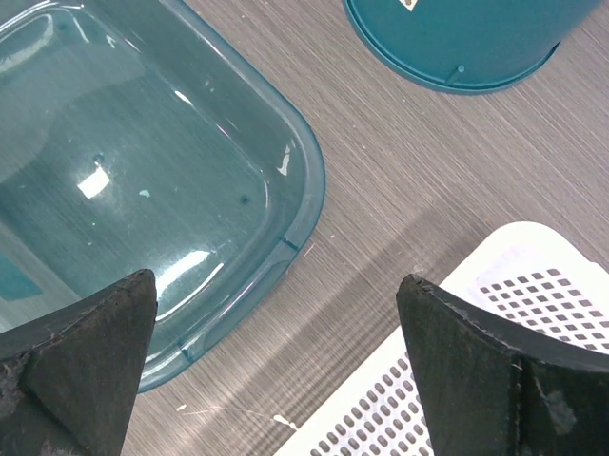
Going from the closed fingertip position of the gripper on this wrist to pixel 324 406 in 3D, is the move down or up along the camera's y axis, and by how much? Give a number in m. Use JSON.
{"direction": "down", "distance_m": 0.087}

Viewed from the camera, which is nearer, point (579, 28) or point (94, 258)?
point (94, 258)

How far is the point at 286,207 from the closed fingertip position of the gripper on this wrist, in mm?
222

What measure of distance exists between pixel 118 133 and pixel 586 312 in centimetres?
40.3

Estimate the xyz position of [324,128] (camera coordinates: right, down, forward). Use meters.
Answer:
(0.019, -0.093, 0.390)

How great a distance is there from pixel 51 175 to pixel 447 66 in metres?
0.369

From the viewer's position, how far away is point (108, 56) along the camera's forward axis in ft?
1.220

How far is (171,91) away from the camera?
1.230 feet

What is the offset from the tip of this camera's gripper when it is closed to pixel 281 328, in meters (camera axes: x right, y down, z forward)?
(-0.010, 0.067, 0.205)

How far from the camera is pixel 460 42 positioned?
0.354 meters

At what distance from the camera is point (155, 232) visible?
1.155ft

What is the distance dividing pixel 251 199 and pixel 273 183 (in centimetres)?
2.4

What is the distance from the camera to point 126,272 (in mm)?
343

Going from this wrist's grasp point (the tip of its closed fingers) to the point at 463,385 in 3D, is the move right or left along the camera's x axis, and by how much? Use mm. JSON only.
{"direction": "right", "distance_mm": 48}

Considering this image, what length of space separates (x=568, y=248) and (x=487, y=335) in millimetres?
242

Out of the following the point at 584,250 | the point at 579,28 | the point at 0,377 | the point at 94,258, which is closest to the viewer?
the point at 0,377

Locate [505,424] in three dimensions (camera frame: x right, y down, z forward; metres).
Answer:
(0.039, 0.038, 0.080)

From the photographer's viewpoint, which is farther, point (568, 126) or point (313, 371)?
point (568, 126)

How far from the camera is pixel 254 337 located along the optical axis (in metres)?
0.350

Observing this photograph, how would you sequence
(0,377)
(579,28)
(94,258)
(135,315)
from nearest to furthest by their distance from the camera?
1. (0,377)
2. (135,315)
3. (94,258)
4. (579,28)

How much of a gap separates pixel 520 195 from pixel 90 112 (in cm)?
40.9

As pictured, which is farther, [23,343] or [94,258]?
[94,258]

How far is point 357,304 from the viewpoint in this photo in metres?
0.367

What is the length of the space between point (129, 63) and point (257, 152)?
0.478 feet

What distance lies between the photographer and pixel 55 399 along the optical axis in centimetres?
8.1

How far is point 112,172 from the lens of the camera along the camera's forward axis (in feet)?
1.166

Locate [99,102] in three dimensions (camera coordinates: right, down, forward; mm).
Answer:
(-186, -114, 364)
